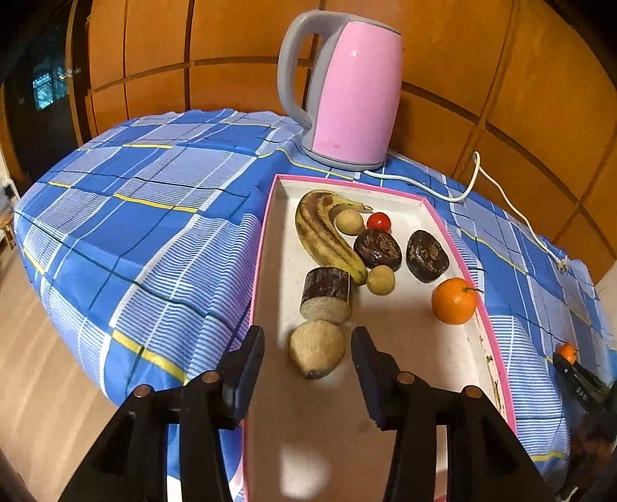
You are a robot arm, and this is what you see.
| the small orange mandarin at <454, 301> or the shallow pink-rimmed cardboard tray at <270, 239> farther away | shallow pink-rimmed cardboard tray |
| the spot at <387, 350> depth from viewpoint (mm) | 159 |
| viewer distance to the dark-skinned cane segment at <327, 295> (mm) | 143 |
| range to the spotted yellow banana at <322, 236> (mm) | 188 |
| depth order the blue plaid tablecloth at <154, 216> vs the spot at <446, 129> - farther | spot at <446, 129> |
